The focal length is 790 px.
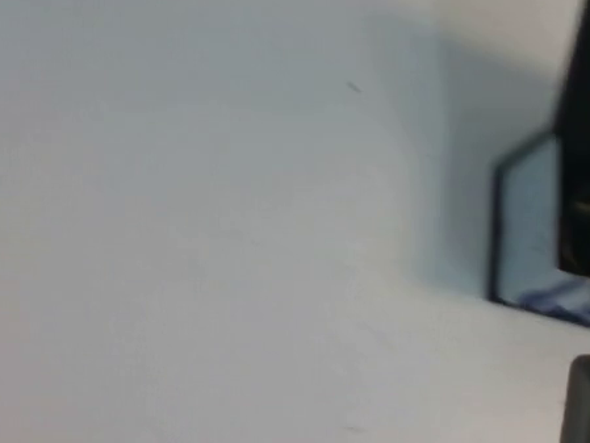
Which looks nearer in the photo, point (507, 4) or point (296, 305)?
point (296, 305)

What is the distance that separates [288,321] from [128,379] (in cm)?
5.3

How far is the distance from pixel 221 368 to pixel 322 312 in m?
0.039

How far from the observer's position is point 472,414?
25.7cm

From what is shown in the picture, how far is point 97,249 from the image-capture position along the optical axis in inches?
9.46

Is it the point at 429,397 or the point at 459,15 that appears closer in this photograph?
the point at 429,397

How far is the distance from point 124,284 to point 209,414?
0.151 ft

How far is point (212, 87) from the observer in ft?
0.930

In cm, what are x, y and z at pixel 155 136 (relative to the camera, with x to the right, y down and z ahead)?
(-4.6, -2.8, 26.6)

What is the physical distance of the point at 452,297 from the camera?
0.906ft

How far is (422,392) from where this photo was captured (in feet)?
0.836

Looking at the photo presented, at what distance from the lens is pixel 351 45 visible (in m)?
0.317

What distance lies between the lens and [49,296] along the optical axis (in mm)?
229

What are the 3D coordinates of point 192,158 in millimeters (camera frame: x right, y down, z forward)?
(-34, -21, 267)

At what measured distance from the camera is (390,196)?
288 millimetres

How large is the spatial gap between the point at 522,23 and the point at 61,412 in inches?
10.24

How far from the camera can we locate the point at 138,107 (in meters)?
0.269

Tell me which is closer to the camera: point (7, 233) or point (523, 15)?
point (7, 233)

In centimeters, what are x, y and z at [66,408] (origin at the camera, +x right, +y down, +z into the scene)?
(-6.1, 5.0, 21.6)

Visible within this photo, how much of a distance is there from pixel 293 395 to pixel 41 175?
0.101 m

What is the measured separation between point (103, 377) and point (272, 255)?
0.219 feet
